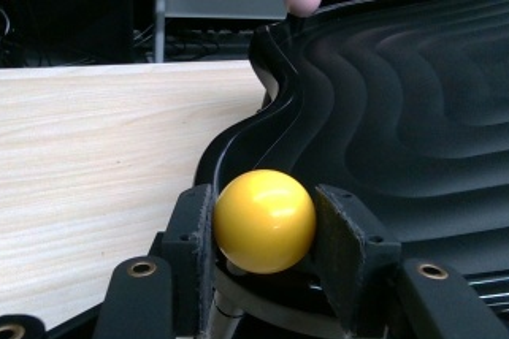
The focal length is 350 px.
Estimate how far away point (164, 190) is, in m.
0.283
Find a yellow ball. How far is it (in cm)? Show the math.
Position in the image: (264, 209)
Edges: (264, 170), (264, 273)
Apparent size = 273 − 170 = 103 px
True size ≈ 2.9 cm
Distance from the camera = focal length × true size ÷ apparent size = 350 × 2.9 ÷ 103 = 9.9 cm
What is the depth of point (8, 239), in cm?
23.1
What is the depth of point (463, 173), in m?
0.146
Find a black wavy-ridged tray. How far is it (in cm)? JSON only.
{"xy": [416, 116], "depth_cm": 18.0}
